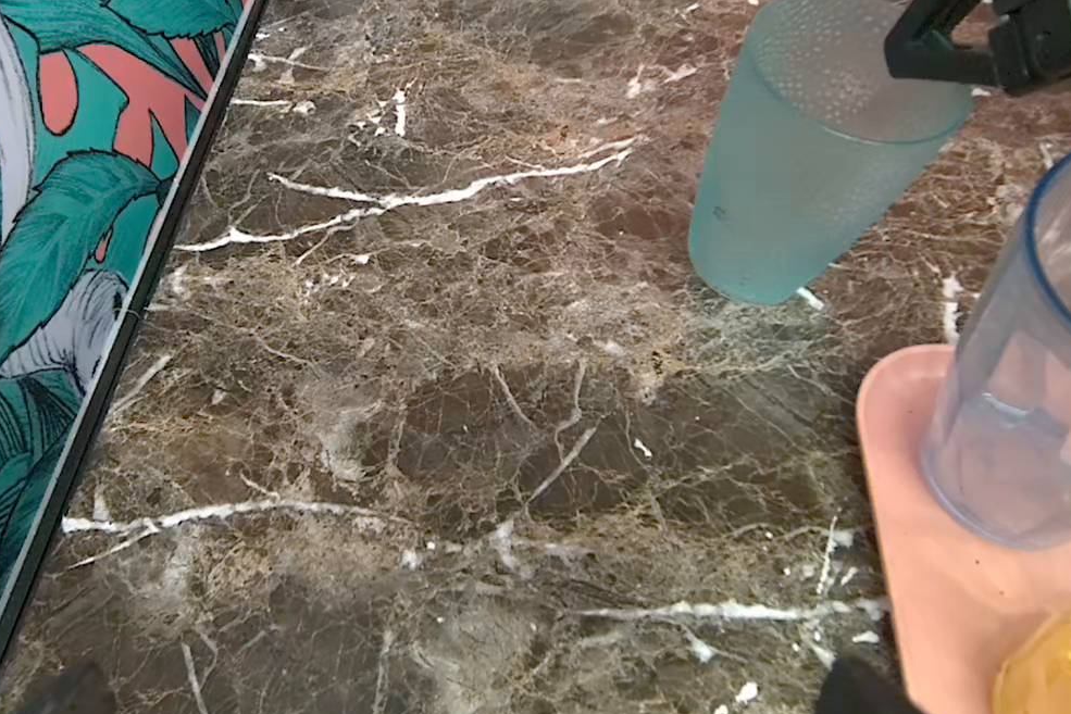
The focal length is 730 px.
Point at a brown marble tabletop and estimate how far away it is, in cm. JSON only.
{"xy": [427, 441], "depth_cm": 35.6}
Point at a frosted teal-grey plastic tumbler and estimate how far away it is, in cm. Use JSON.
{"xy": [789, 182], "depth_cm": 27.4}
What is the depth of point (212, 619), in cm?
33.4
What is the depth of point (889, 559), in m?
0.284
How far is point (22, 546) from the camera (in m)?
0.427
